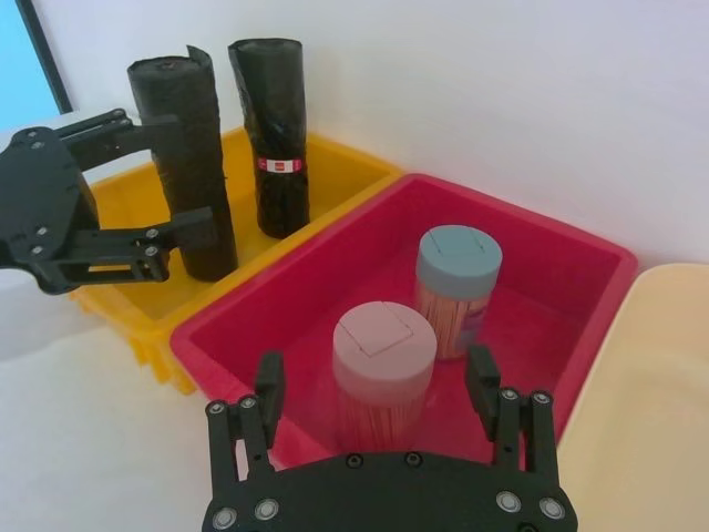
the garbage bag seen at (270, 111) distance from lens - 32.0 cm.
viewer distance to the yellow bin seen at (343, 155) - 39.2 cm.
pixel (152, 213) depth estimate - 38.0 cm.
